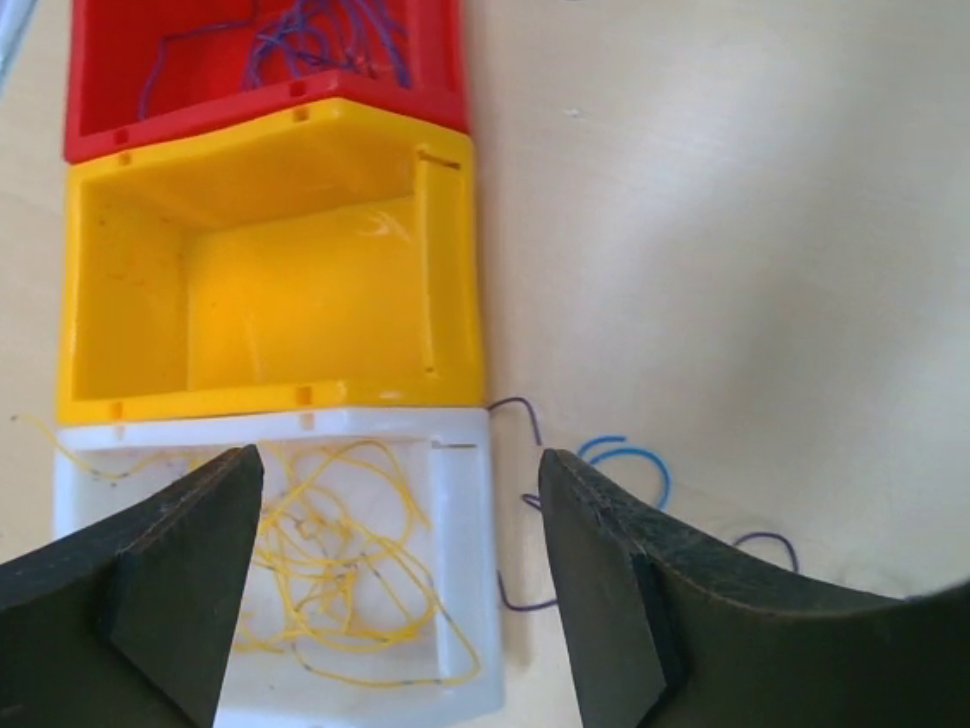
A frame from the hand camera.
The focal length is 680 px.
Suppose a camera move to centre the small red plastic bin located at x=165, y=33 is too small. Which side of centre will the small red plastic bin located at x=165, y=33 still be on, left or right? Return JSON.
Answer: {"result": "left"}
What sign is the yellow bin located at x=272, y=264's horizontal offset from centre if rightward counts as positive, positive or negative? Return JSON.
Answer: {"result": "negative"}
